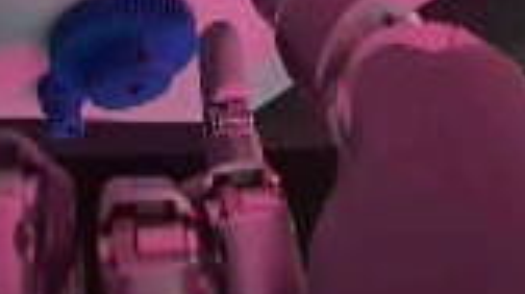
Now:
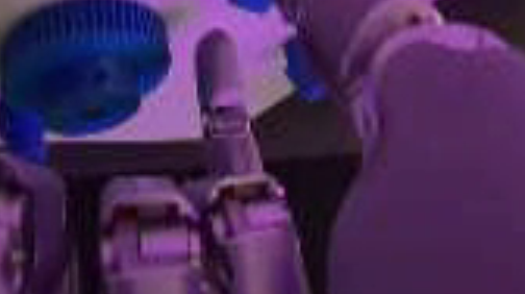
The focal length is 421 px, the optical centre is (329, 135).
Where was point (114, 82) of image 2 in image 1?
[153, 62]
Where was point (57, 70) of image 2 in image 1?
[102, 49]
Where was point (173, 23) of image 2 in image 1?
[201, 13]
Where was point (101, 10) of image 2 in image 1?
out of view
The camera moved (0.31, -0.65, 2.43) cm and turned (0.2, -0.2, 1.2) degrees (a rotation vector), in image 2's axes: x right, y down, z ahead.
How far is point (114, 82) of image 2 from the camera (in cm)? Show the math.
Match in image 1: (153, 62)
Lens distortion: too large to triangulate
Depth by eye ≈ 12.9 cm
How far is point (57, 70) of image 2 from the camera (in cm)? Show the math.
Match in image 1: (102, 49)
Lens distortion: too large to triangulate
Depth by eye ≈ 11.8 cm
